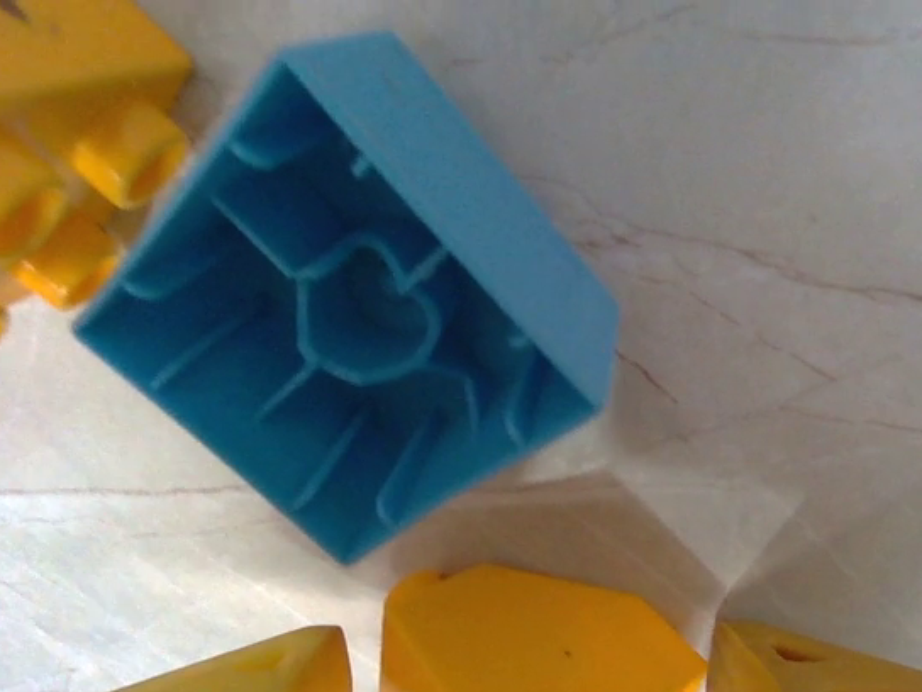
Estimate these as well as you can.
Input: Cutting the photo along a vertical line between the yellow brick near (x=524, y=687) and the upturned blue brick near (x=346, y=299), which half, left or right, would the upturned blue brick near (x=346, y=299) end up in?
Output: left
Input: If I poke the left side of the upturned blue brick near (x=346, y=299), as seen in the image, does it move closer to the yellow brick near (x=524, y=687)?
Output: yes
